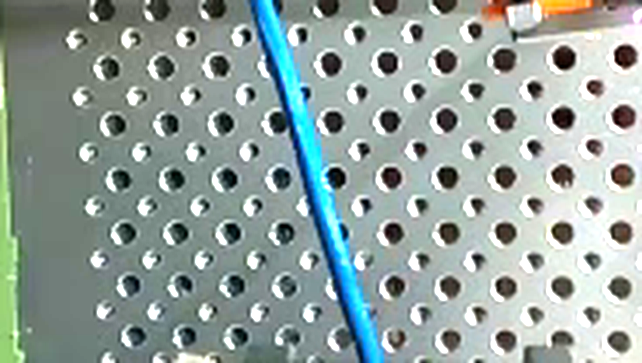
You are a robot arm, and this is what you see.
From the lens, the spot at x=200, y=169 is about thirty-eight centimetres away.
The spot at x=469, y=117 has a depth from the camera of thirty-six centimetres.
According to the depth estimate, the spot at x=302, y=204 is thirty-eight centimetres from the camera.
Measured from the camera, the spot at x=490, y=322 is thirty-seven centimetres away.
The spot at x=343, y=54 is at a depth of thirty-seven centimetres.
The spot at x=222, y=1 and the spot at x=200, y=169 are six centimetres apart.
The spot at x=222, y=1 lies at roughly thirty-eight centimetres from the camera.
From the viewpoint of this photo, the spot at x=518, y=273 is thirty-seven centimetres away.
